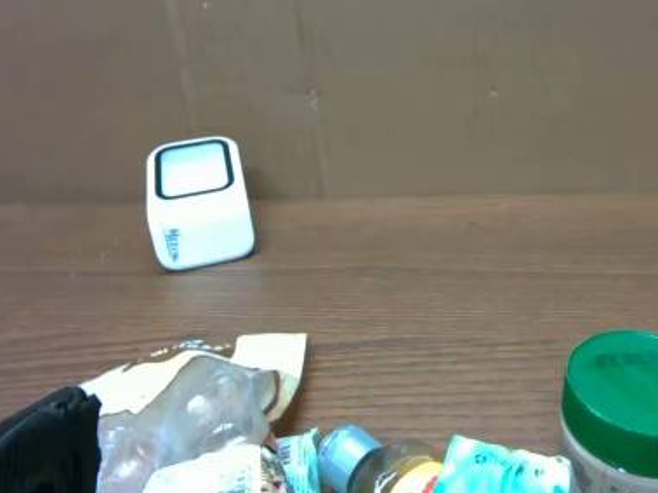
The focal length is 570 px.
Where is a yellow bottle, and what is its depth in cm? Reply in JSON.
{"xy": [384, 476], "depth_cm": 25.8}
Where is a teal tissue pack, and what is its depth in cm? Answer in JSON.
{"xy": [507, 486], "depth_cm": 21.0}
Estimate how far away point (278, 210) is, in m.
0.635
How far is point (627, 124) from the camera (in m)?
0.580
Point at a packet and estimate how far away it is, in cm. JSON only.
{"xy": [195, 400], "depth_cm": 29.5}
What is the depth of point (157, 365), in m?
0.337
